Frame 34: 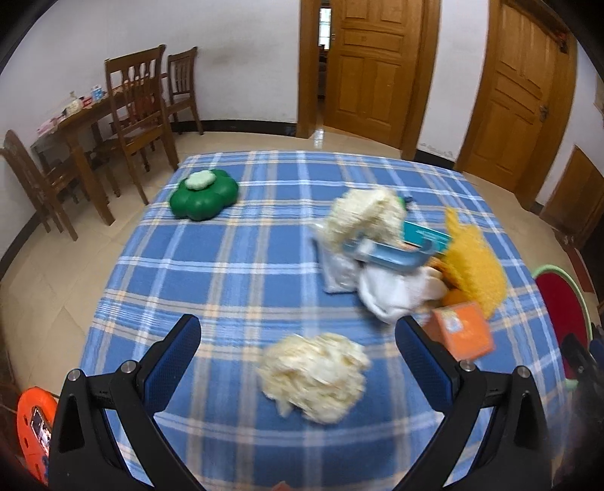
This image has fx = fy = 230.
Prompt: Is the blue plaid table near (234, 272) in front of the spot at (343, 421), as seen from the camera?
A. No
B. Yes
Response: A. No

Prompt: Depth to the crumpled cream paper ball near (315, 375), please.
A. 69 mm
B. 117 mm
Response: B. 117 mm

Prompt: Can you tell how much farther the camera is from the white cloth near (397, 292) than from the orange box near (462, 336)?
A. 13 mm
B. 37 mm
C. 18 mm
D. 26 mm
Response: B. 37 mm

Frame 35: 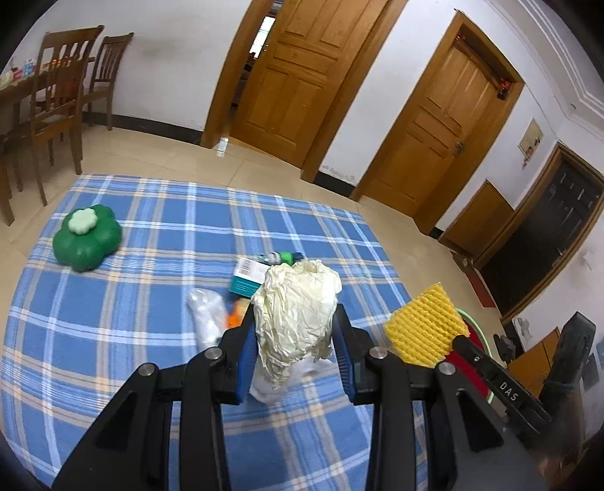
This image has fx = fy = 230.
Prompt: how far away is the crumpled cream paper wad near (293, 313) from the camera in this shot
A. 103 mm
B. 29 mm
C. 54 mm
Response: A. 103 mm

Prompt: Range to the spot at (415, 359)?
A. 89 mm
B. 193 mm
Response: B. 193 mm

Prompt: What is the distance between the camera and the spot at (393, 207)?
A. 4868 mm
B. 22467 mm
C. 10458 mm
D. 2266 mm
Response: D. 2266 mm

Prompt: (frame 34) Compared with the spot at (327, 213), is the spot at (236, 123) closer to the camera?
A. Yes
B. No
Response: B. No

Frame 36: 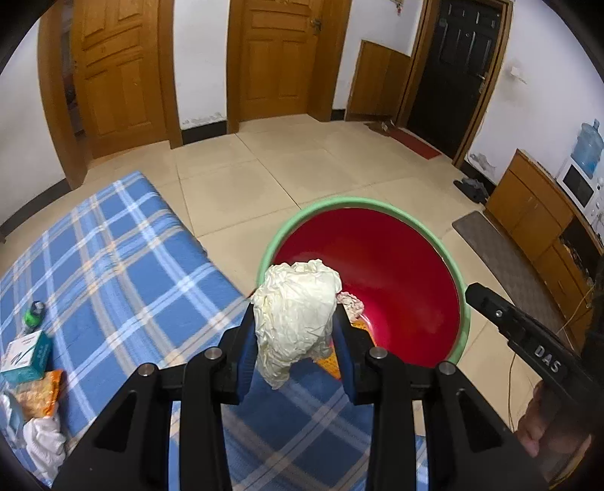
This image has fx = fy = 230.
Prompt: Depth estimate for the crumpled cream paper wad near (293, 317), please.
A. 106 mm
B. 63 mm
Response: A. 106 mm

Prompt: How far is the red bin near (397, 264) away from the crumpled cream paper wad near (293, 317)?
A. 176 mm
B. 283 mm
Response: B. 283 mm

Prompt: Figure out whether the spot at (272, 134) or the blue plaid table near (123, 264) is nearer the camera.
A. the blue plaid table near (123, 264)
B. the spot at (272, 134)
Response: A. the blue plaid table near (123, 264)

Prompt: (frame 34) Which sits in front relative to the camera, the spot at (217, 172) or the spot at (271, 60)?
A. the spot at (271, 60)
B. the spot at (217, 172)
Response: B. the spot at (217, 172)

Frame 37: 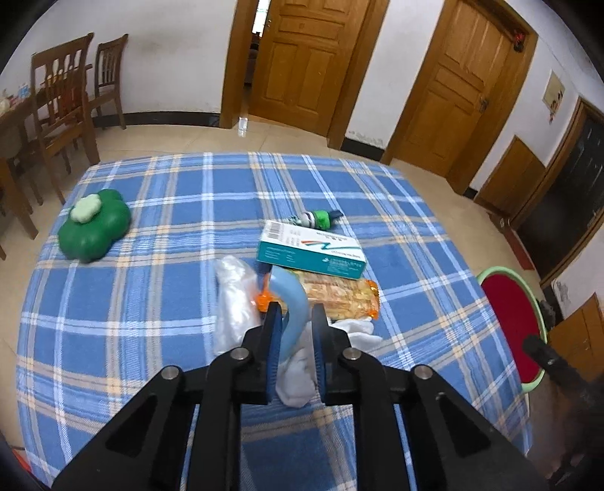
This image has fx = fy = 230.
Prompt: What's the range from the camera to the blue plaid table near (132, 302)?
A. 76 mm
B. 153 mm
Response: B. 153 mm

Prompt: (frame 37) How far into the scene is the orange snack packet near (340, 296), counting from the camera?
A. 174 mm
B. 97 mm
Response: A. 174 mm

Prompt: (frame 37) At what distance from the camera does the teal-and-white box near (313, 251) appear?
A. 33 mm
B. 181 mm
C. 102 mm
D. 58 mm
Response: B. 181 mm

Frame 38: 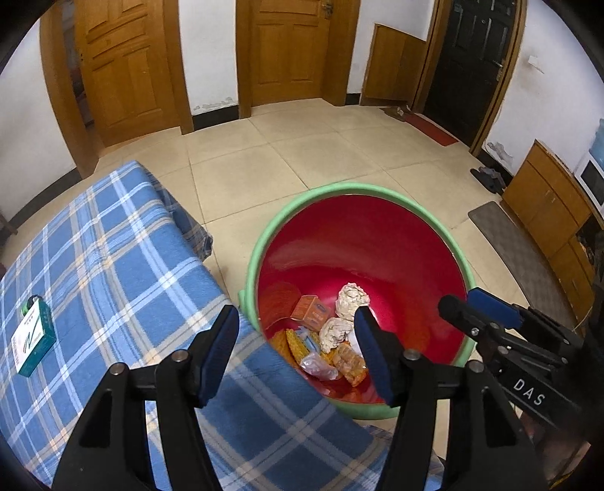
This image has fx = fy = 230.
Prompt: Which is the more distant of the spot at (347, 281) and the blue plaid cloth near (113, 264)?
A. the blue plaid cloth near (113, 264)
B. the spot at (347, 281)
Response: B. the spot at (347, 281)

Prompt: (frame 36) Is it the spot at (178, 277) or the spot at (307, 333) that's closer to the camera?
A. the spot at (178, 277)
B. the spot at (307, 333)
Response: B. the spot at (307, 333)

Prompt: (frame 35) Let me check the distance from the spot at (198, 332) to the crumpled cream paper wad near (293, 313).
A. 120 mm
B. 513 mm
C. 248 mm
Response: A. 120 mm

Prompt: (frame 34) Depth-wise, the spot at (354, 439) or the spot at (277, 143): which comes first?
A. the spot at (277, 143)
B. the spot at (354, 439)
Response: B. the spot at (354, 439)

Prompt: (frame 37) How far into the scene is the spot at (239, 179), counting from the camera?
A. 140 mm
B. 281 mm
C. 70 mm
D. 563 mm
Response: B. 281 mm

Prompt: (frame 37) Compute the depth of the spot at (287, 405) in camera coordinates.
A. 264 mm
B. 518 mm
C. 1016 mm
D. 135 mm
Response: D. 135 mm

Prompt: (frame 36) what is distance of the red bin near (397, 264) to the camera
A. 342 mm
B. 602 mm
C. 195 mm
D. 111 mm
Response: A. 342 mm

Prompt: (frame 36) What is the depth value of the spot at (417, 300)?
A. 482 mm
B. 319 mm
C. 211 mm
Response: B. 319 mm

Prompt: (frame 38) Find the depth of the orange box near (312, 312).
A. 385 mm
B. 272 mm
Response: A. 385 mm

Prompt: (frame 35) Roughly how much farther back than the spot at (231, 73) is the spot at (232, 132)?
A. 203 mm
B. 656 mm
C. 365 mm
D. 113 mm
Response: B. 656 mm

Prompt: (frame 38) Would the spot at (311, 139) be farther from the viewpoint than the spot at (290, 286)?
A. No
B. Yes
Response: B. Yes

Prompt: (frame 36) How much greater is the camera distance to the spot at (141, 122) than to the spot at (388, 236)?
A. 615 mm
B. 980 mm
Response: B. 980 mm

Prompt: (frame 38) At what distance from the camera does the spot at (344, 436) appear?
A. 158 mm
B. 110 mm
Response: B. 110 mm

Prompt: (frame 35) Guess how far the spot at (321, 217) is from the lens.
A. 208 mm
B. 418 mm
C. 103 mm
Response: B. 418 mm

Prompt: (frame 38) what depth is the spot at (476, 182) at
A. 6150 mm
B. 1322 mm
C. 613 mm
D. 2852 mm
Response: B. 1322 mm

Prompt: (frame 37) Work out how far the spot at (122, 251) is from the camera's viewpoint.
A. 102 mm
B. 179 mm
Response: B. 179 mm

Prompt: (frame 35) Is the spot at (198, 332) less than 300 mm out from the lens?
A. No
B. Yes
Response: B. Yes

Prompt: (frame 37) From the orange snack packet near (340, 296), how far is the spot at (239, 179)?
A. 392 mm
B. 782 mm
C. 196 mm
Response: C. 196 mm

